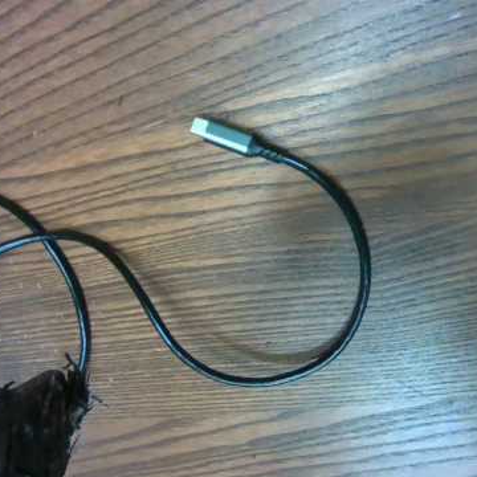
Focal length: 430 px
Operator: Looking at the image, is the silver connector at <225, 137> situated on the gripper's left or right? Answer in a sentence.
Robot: Relative to the end effector, the silver connector at <225, 137> falls on the left.
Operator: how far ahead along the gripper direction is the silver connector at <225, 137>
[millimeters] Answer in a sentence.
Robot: Along where the gripper points, the separation between its tips and the silver connector at <225, 137> is 120 millimetres.
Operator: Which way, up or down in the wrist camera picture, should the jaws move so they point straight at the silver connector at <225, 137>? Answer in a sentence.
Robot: In the gripper's camera frame, the direction toward the silver connector at <225, 137> is up.
